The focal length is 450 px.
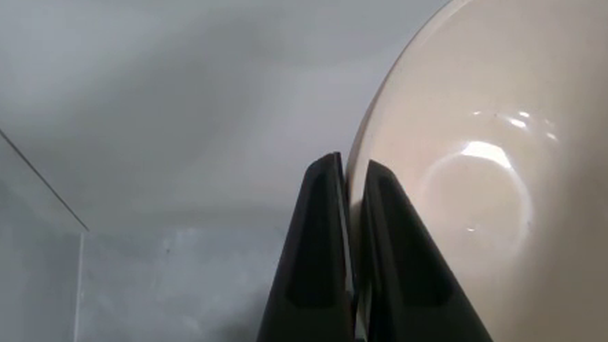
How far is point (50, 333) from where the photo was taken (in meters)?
0.574

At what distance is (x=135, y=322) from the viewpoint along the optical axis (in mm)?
702

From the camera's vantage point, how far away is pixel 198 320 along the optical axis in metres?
0.723

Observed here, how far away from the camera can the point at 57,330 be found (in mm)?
605

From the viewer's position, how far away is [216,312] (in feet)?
2.401

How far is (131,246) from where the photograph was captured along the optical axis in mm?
734

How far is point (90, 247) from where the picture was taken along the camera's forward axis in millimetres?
720

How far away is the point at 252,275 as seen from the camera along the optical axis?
762 mm
